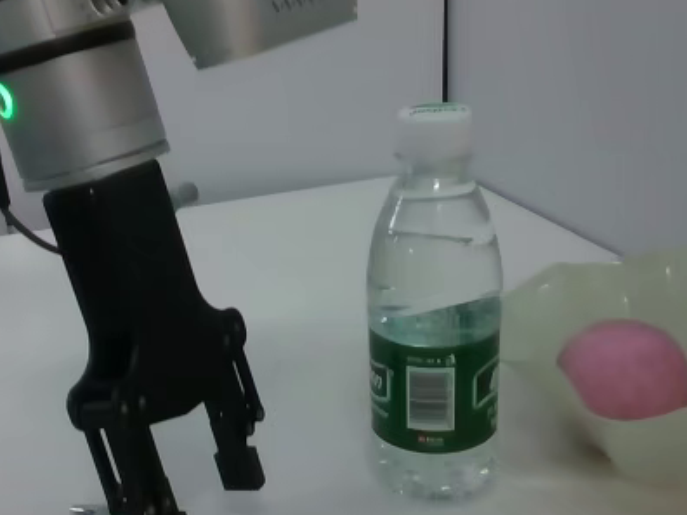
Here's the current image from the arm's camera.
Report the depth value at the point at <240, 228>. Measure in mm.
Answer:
Around 878 mm.
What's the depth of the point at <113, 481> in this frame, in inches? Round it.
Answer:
Around 16 in.
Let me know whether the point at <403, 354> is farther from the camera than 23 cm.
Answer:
Yes.
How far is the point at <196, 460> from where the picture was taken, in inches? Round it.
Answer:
Around 21 in.
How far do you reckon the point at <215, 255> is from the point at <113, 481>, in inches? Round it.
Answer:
Around 17 in.
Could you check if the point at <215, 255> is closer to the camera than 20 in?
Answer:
No.
